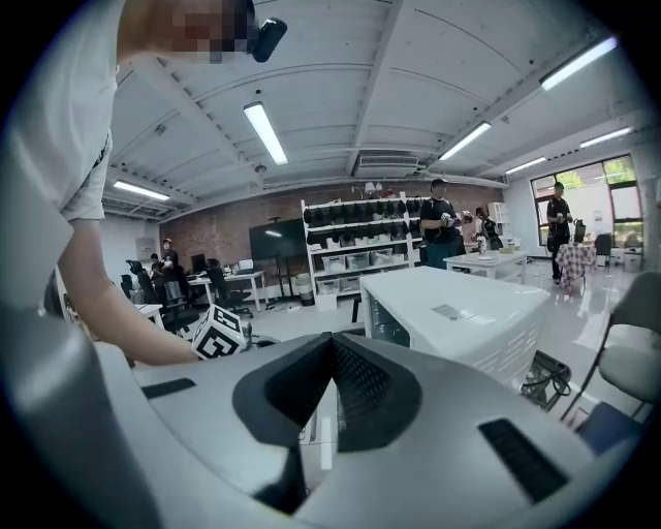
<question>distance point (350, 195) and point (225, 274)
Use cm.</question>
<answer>364.3 cm</answer>
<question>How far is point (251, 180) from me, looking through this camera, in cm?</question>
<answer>336.7 cm</answer>
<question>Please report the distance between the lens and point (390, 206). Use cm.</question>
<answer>307.9 cm</answer>
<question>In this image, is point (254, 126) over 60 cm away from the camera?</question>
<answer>yes</answer>
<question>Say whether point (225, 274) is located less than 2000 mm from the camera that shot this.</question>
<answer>no</answer>
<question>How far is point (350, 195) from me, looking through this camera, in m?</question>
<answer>3.705 m</answer>
